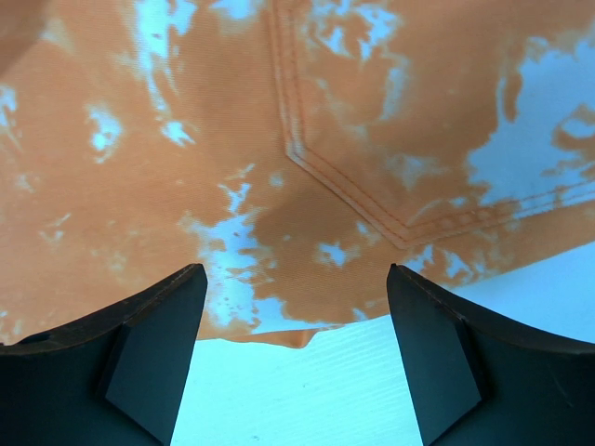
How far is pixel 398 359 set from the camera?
219 millimetres

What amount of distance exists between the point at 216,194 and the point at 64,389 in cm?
13.1

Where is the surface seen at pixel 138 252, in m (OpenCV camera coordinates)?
(-0.086, 0.017, 0.203)

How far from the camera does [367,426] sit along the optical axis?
239mm

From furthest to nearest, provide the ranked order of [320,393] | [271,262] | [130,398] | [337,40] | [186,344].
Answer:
[320,393] → [271,262] → [337,40] → [186,344] → [130,398]

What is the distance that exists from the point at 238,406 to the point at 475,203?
0.201 m

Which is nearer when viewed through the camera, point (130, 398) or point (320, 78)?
point (130, 398)

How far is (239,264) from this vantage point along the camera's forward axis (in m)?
0.187

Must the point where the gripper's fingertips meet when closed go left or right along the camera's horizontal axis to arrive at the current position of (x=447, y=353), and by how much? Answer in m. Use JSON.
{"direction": "right", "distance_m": 0.037}

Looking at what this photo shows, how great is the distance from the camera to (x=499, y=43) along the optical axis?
154 millimetres

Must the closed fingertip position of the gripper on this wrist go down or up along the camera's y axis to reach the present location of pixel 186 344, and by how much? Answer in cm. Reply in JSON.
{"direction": "down", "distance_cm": 2.1}

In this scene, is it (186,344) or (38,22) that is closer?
(186,344)

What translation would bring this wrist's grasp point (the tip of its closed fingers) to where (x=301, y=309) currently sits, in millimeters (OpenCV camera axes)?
(4, 24, 37)

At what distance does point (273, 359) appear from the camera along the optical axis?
233 millimetres

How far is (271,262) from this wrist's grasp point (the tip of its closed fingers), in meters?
0.037

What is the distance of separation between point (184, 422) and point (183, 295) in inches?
7.59

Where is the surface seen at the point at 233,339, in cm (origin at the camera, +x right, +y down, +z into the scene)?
(-3.3, 6.4, 19.9)

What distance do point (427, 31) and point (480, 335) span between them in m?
0.133

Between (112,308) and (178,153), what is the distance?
0.106 meters

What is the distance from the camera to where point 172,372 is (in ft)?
0.366

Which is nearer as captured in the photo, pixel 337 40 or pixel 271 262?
pixel 337 40

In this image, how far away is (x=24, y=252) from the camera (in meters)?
0.225

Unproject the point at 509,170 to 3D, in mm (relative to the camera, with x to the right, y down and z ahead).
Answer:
(98, -23, 165)

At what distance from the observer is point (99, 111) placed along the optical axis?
0.183 m

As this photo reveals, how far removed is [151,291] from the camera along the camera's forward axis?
11.0 cm

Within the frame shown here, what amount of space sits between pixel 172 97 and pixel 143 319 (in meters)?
0.120

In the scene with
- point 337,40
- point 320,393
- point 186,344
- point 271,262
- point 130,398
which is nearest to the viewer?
point 130,398
